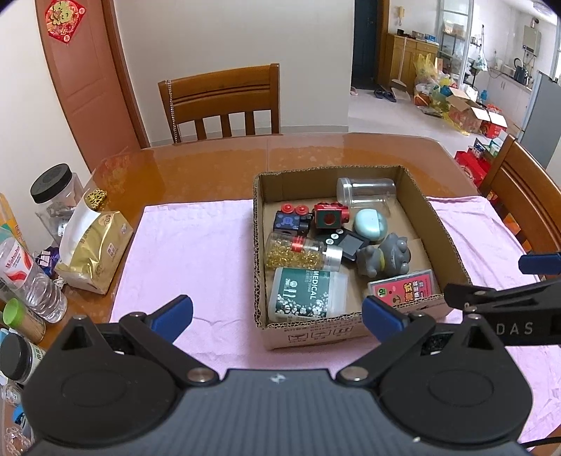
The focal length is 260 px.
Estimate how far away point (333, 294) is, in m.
0.274
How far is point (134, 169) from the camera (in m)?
0.562
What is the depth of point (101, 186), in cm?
52.9
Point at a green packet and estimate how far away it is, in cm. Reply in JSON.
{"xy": [302, 295], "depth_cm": 27.6}
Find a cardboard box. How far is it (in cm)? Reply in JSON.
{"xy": [466, 113], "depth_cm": 217.1}
